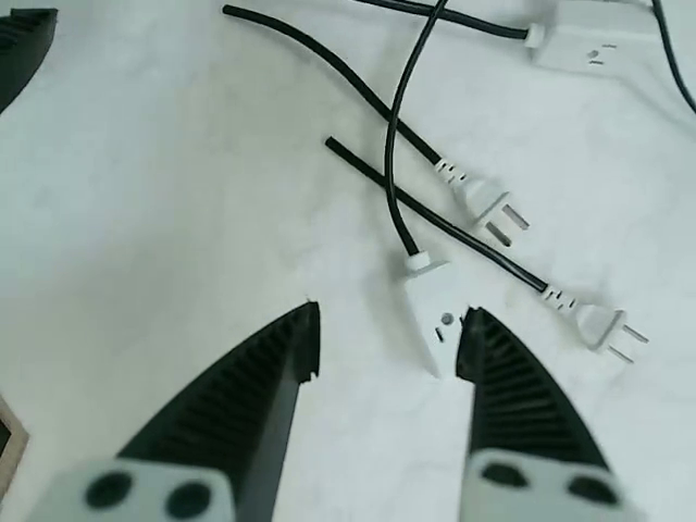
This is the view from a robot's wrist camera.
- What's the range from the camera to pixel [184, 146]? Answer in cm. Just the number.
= 22.5
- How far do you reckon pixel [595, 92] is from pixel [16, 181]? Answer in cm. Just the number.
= 27.4
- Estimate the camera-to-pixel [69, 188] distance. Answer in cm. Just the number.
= 21.8
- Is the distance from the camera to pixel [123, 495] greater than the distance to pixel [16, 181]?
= nope
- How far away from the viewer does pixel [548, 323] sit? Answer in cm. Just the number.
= 23.7
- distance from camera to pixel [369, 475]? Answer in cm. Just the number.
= 22.4
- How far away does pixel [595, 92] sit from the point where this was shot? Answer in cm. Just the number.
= 24.7
